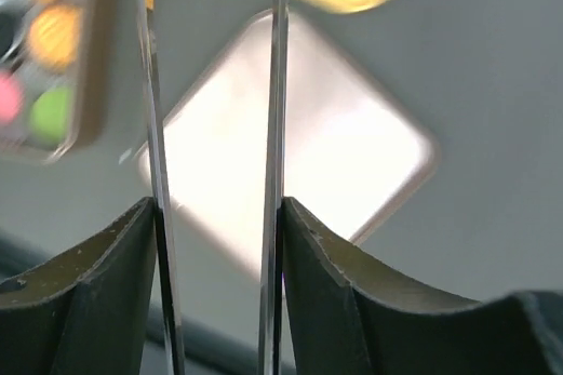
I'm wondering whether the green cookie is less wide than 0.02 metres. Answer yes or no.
no

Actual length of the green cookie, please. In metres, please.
0.045 metres

